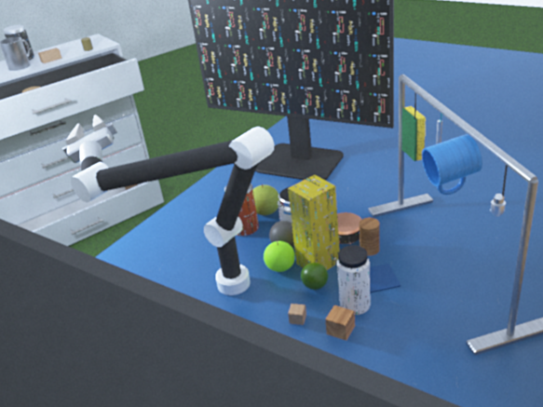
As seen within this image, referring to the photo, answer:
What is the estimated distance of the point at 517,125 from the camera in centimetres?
173.6

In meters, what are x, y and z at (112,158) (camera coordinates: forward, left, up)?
(2.744, 0.722, 0.203)

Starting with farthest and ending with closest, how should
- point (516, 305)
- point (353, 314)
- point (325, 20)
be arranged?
point (325, 20) > point (353, 314) > point (516, 305)

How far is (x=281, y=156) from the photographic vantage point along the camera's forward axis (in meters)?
1.71

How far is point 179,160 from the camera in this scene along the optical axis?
102.8 cm

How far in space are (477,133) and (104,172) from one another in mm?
654

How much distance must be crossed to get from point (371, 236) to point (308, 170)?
0.40m

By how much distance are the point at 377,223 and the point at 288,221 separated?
213 mm

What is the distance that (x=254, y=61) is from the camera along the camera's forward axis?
61.71 inches

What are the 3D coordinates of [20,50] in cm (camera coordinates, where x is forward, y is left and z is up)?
(239.0, 98.1, 60.0)

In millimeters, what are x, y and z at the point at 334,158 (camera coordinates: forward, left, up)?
(1668, -179, 126)

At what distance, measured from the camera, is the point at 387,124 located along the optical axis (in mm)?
1492

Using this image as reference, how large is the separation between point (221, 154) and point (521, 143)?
1.01 meters

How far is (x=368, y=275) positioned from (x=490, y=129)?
845 millimetres

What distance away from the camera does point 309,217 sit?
1.19 m

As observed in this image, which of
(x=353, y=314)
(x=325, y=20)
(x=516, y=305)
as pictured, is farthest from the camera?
(x=325, y=20)

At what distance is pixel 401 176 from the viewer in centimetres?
139.4

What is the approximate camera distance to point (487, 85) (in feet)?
6.55

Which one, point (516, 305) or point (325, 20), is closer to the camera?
point (516, 305)

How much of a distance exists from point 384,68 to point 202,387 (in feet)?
3.40

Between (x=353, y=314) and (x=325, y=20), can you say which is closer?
(x=353, y=314)

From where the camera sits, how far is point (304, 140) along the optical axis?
5.402ft
